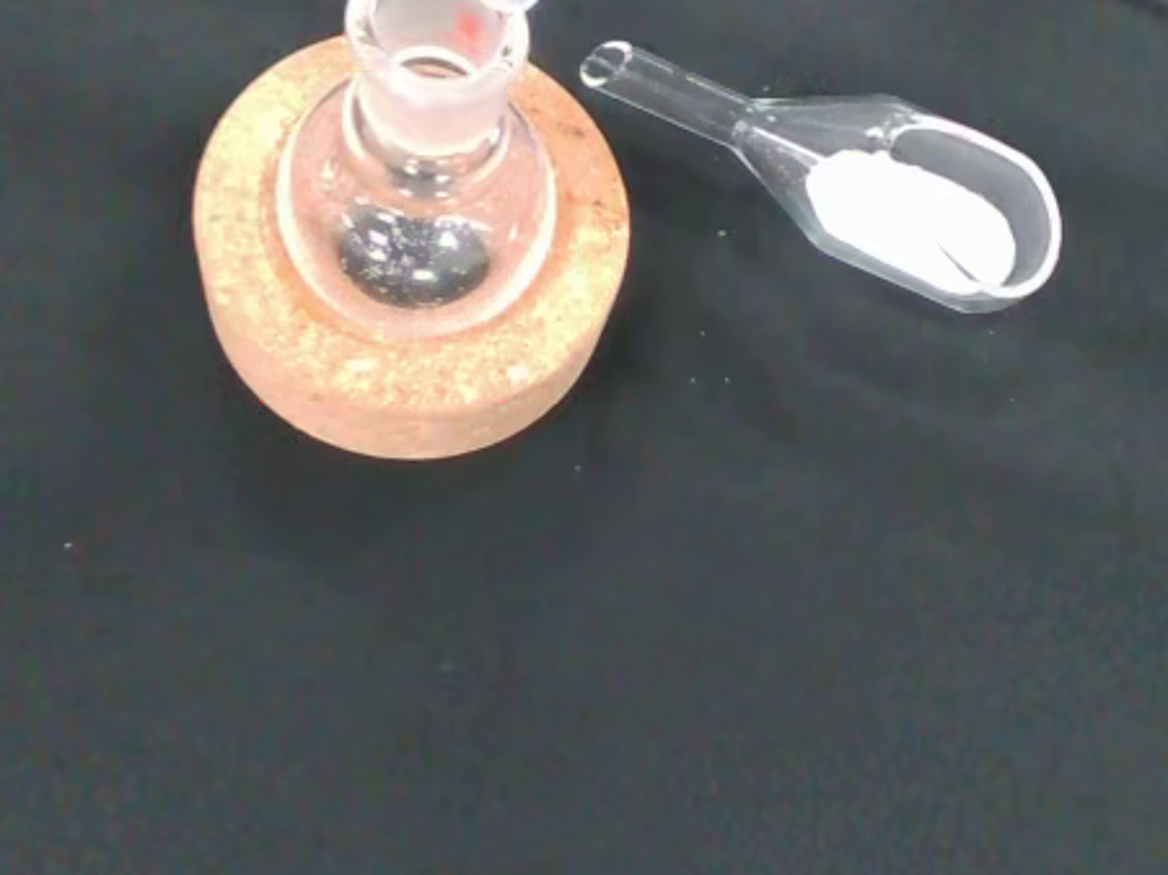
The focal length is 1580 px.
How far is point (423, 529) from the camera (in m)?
0.299
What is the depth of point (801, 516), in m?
0.315
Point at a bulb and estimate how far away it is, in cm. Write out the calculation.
Pixel: (413, 249)
Endpoints: (282, 160), (534, 131)
Span in the image = √((534 − 282)² + (160 − 131)²) = 254 px
Physical span ≈ 4.5 cm
Depth = focal length × physical span ÷ span in the image = 1580 × 4.5 ÷ 254 = 28.0 cm
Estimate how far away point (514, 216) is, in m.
0.283
